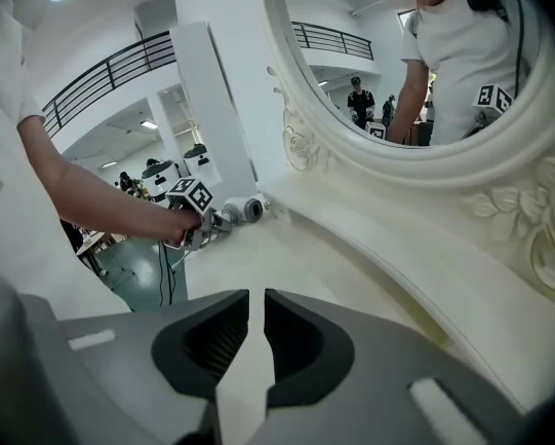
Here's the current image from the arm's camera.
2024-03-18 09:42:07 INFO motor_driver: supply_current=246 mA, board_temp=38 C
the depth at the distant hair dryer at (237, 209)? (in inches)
I'd estimate 18.1 inches.

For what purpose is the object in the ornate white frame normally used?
Viewing one's reflection.

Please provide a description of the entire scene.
A gripper with dark fingers is positioned over a cream-white dressing table that has a mirror in a carved frame. A person in white stands to the left, holding a device with a black-and-white patterned marker near a pale, rounded object on the table. Behind them is a bright indoor space with white walls and an upper level bordered by a dark railing, and other people are visible in the mirror.

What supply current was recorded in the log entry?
The recorded supply current was 246 mA.

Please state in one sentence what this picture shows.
The picture shows a gripper's view of a white dressing table with an ornate mirror, beside which a person in a white shirt is holding a device bearing a black-and-white marker.

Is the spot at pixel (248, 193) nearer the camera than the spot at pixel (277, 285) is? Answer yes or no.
no

